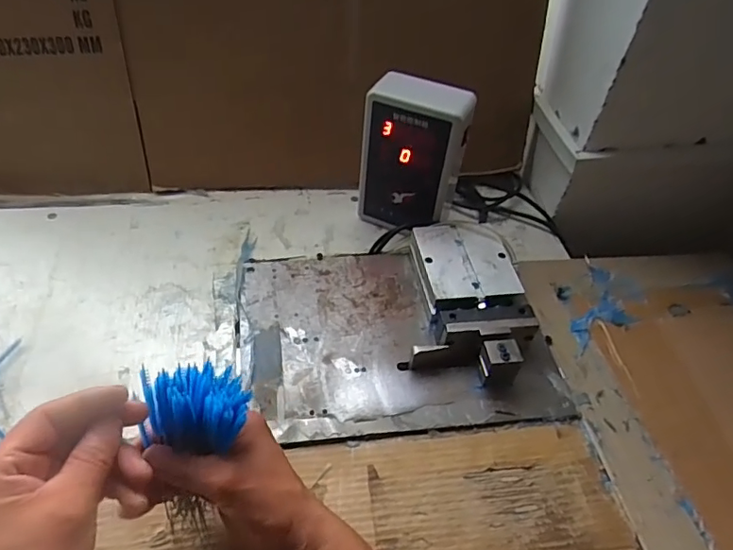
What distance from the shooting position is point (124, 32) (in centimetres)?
61.6

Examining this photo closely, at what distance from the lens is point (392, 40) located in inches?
25.21

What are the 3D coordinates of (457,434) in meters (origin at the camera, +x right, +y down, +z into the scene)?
(0.083, 0.145, 0.486)

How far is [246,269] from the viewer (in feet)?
1.982

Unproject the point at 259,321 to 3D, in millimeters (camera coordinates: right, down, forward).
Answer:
(-114, 50, 553)

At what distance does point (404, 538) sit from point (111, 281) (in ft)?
1.379

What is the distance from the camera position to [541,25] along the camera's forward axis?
0.677 metres

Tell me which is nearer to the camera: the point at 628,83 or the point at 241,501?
the point at 241,501

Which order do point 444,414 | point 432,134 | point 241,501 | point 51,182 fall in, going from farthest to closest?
point 51,182 > point 432,134 > point 444,414 > point 241,501

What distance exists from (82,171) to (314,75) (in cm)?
33.9

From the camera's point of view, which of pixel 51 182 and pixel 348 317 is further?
pixel 51 182

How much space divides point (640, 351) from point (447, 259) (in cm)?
22.7

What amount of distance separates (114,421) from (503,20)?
24.36 inches

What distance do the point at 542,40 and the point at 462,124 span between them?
0.238 metres

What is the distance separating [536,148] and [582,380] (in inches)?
14.10

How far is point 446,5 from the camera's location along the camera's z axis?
2.053 ft

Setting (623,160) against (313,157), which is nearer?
(313,157)

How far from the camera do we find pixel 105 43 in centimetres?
62.2

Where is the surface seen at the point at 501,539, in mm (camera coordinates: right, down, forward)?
(108, 214, 433)

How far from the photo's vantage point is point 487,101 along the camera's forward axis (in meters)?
0.712

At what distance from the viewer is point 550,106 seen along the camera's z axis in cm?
70.3

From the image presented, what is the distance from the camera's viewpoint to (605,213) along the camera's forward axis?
4.060ft

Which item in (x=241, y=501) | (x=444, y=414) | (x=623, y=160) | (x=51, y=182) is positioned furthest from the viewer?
(x=623, y=160)
